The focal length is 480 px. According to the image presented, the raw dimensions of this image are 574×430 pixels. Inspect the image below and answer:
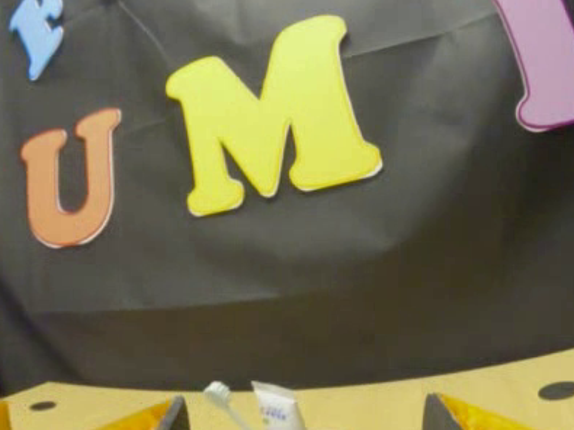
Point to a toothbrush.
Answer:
[221,398]

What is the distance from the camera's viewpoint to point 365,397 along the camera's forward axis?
0.607m

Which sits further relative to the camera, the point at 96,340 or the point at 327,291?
the point at 96,340

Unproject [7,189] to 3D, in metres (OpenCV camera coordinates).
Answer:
(-0.706, -0.064, 1.026)

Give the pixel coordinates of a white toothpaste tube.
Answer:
(281, 426)

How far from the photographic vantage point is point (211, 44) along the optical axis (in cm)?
83.1

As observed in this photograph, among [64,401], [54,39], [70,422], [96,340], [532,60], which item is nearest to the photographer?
[532,60]

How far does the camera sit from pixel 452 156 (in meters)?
0.617

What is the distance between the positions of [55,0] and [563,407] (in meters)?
1.486

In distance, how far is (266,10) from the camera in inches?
30.93

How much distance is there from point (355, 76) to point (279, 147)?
0.591 ft

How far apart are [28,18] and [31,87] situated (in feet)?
0.989

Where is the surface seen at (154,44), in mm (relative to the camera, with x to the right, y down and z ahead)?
(-281, -402, 891)

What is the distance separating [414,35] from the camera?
0.652 meters

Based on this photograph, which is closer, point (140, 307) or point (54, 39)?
point (140, 307)

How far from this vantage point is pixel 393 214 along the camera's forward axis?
661mm

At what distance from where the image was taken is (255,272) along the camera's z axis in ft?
2.431

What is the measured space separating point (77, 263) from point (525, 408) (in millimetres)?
844

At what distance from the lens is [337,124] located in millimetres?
712
